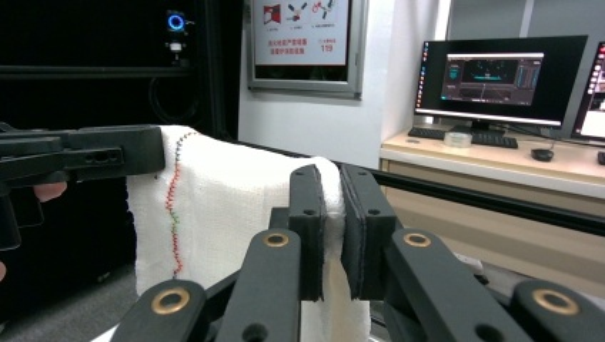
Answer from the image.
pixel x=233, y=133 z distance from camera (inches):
59.2
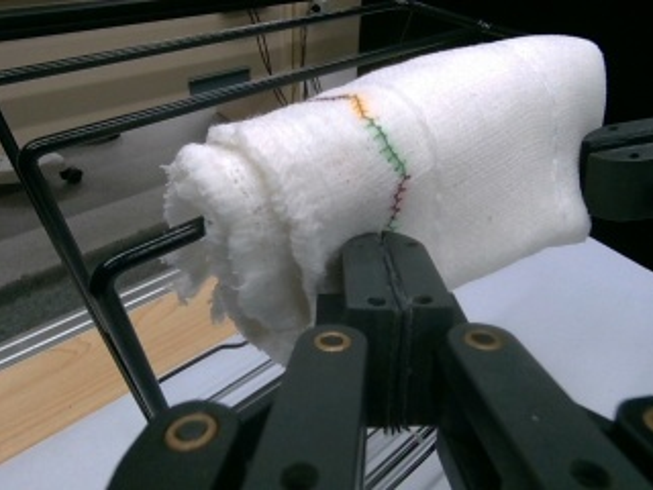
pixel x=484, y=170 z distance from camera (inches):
5.0
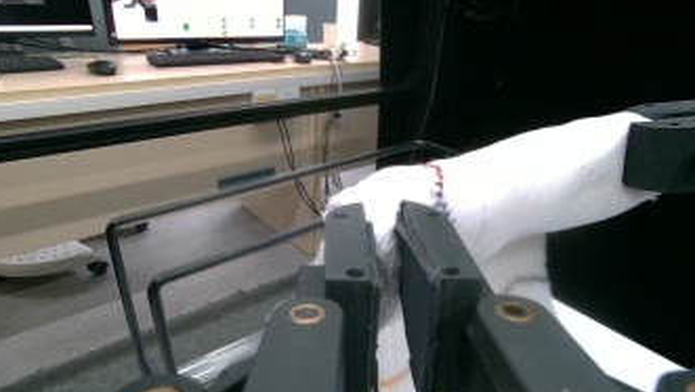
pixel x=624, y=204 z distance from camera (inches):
6.7
